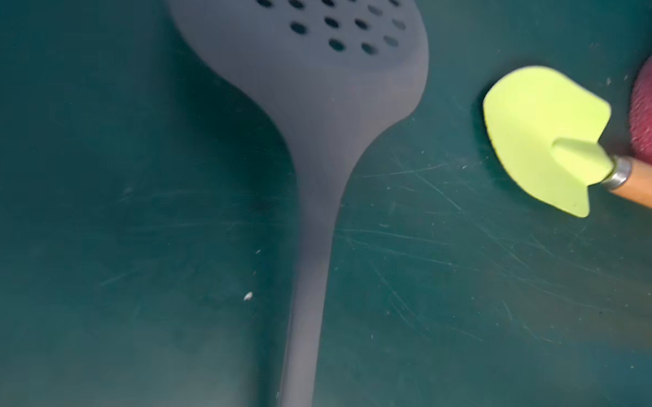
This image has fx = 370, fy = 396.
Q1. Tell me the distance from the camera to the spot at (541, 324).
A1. 22.2 centimetres.

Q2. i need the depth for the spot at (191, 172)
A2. 15.1 centimetres.

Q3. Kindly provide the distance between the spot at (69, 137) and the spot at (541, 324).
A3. 25.9 centimetres.

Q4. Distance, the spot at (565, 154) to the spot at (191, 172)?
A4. 21.2 centimetres.

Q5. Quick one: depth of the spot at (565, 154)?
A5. 22.0 centimetres.

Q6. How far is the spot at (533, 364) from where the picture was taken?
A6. 21.8 centimetres.

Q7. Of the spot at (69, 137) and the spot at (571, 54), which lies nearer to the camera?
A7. The spot at (69, 137).

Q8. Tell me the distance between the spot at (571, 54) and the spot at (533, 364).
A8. 18.7 centimetres.

